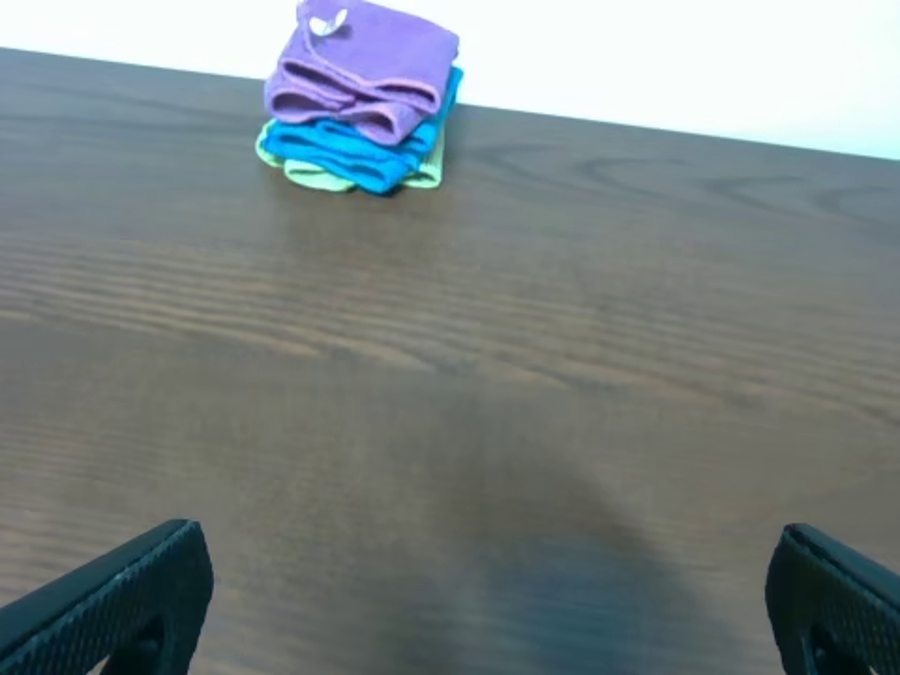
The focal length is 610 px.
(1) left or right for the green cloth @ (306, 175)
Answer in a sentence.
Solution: Relative to the end effector, the green cloth @ (306, 175) falls on the left.
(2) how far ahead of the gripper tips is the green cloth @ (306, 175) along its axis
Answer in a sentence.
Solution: The approach depth from the fingertips to the green cloth @ (306, 175) is about 15.1 inches.
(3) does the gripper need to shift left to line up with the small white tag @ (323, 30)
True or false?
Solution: true
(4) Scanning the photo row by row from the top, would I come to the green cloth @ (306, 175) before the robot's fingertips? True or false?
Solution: True.
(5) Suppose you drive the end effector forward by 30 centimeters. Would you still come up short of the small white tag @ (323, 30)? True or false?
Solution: true
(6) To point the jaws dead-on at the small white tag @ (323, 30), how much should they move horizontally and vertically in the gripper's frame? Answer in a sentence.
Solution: Aligning the claw with the small white tag @ (323, 30) in gripper coordinates takes 4.2 inches to the left and 3.1 inches up.
